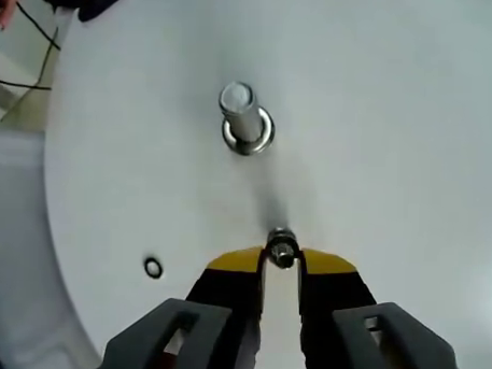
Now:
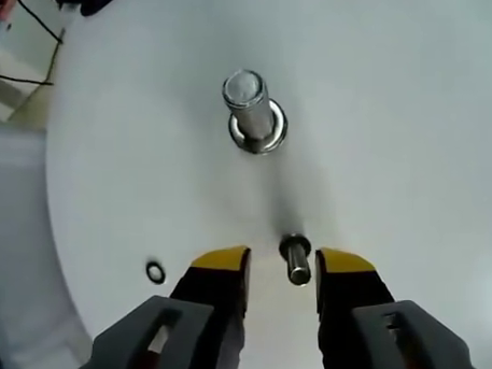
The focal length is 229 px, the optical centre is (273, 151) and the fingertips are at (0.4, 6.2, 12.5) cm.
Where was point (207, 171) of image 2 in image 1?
[200, 172]
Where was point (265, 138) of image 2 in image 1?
[255, 141]
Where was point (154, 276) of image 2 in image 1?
[152, 271]
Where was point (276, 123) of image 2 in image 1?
[264, 128]
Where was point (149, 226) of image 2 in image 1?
[146, 224]
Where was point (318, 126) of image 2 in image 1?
[304, 130]
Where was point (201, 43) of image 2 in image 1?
[196, 52]
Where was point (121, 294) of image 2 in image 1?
[120, 291]
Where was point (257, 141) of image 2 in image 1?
[248, 144]
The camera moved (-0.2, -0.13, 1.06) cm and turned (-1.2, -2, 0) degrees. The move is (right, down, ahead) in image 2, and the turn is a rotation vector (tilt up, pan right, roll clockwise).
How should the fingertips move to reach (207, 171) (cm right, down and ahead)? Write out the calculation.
In image 1: (200, 172)
Lens distortion: small
Corrected for the turn = (200, 172) rotated by (1.2, 2, 0) degrees = (209, 167)
Disparity in y = 167 − 171 = -4 px, too small to triangulate
Depth ≈ 15.5 cm
Right of the camera = (x − centre x) × depth ÷ focal length = (207 − 273) × 15.5 ÷ 229 = -4.5 cm
Down from the camera = (y − centre y) × depth ÷ focal length = (171 − 151) × 15.5 ÷ 229 = 1.4 cm
Offset = (right, down, depth) − fingertips = (-4.5, 1.4, 15.5) − (0.4, 6.2, 12.5) = (-4.9, -4.8, 3.0) cm
Would closing now pinch that exact spot? no
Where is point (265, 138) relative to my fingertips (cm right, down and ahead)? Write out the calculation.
In image 1: (255, 141)
Lens distortion: small
Corrected for the turn = (255, 141) rotated by (1.2, 2, 0) degrees = (263, 136)
Disparity in x = 263 − 265 = -2 px, too small to triangulate
Depth ≈ 13.7 cm
Right of the camera = (x − centre x) × depth ÷ focal length = (265 − 273) × 13.7 ÷ 229 = -0.5 cm
Down from the camera = (y − centre y) × depth ÷ focal length = (138 − 151) × 13.7 ÷ 229 = -0.8 cm
Offset = (right, down, depth) − fingertips = (-0.5, -0.8, 13.7) − (0.4, 6.2, 12.5) = (-0.9, -7.0, 1.2) cm
Would closing now pinch that exact spot? no
